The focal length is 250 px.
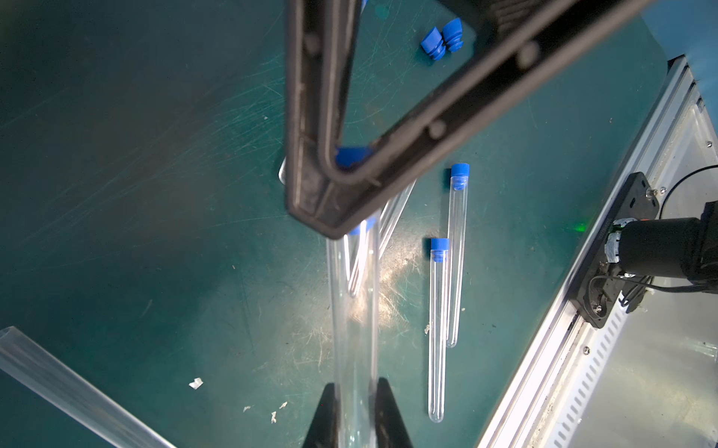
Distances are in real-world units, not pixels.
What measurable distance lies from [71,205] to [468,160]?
0.974 feet

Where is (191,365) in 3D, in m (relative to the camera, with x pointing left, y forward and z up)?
(0.111, 0.170, -0.084)

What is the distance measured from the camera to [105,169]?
0.496 ft

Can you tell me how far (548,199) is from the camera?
0.28m

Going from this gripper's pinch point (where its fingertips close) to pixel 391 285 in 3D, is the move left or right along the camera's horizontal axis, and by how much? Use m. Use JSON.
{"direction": "right", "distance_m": 0.031}

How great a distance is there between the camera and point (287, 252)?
0.19m

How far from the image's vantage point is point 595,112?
0.31m

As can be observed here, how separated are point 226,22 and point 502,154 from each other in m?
0.26

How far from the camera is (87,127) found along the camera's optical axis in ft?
0.48

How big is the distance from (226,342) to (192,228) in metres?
0.08

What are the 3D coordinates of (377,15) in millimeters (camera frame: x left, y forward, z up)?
(-18, 207, 168)

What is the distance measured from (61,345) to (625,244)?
515mm

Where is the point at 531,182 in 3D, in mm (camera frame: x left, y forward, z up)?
(-192, 274, 52)

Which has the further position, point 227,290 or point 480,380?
point 480,380

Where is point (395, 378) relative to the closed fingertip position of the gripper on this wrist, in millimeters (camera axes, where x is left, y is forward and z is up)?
(-35, 129, -71)

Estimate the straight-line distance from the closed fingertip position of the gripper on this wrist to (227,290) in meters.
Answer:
0.12

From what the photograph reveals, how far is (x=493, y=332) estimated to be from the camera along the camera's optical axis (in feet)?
0.86

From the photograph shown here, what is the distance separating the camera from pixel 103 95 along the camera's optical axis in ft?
0.49

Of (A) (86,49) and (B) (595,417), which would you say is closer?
(A) (86,49)

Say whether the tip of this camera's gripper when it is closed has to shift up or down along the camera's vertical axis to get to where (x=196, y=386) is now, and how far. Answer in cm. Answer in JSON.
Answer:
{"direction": "down", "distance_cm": 4.8}

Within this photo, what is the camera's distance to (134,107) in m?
0.15

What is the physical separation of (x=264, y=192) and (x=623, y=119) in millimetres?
456

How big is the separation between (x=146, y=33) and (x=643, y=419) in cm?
69.2

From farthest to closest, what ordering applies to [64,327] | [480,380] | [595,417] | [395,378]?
[595,417]
[480,380]
[395,378]
[64,327]

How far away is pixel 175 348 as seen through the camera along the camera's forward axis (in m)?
0.17

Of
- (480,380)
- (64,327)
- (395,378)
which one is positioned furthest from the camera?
(480,380)

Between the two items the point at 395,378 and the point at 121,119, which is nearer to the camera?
the point at 121,119
